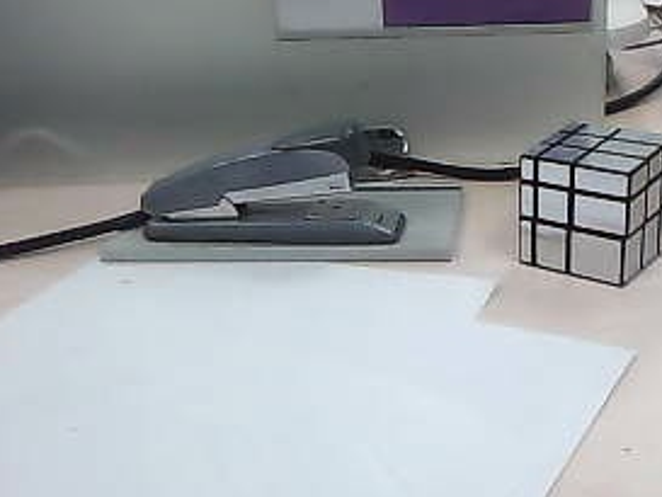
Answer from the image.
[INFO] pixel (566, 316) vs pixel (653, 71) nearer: pixel (566, 316)
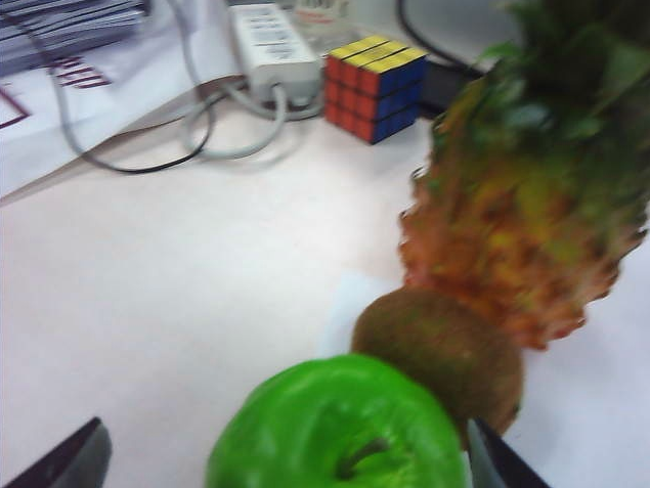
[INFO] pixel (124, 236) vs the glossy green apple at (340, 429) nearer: the glossy green apple at (340, 429)
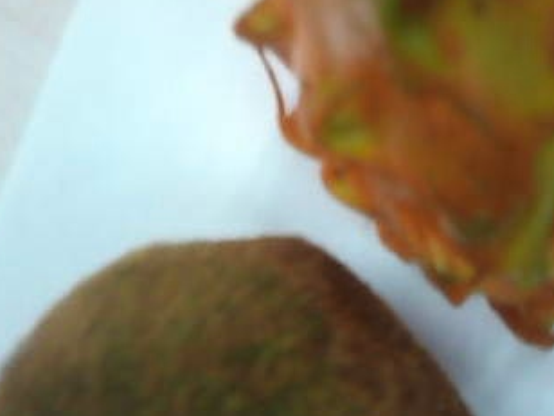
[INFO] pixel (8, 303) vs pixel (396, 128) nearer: pixel (396, 128)
